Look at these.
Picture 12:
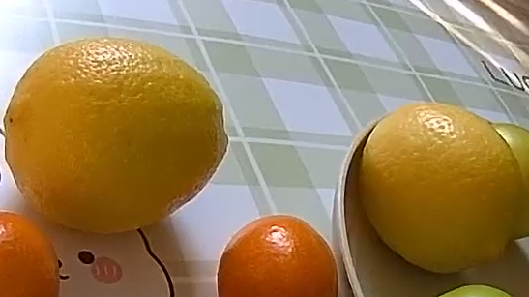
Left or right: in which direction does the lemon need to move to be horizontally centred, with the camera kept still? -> right
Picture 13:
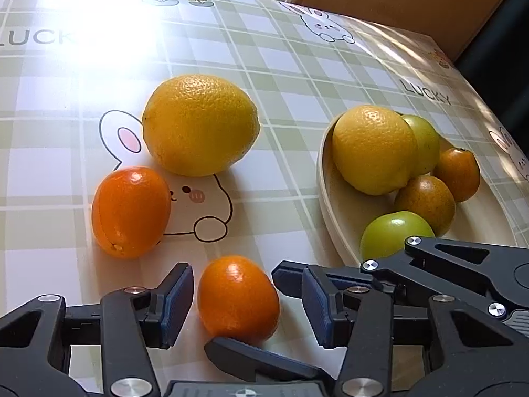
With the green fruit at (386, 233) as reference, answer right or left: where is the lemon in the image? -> left
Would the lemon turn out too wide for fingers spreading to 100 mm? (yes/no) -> no
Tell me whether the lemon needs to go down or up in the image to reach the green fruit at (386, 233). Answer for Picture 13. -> down
